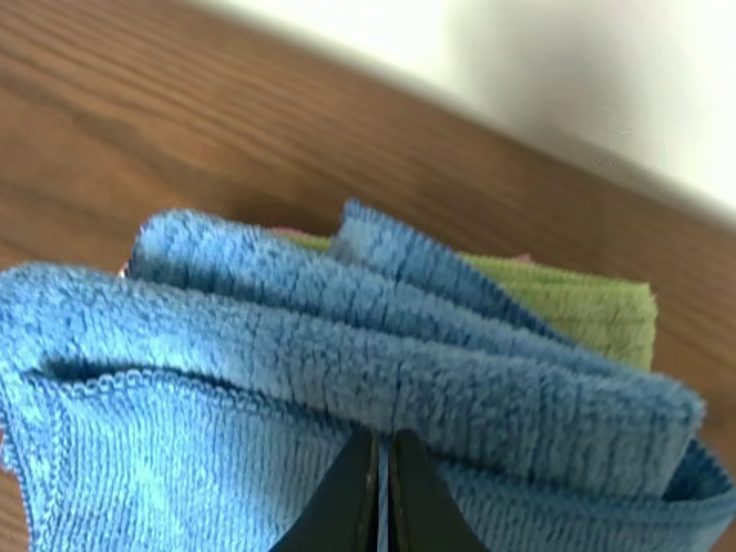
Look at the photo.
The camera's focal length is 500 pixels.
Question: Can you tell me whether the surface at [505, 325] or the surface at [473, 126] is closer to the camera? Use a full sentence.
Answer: In the comparison between the surface at [505, 325] and the surface at [473, 126], the closer to the camera is the surface at [505, 325].

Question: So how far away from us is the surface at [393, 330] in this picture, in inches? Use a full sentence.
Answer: The surface at [393, 330] is at a depth of 4.5 inches.

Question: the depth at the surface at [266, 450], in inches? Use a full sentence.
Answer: From the lens, the surface at [266, 450] is about 4.4 inches away.

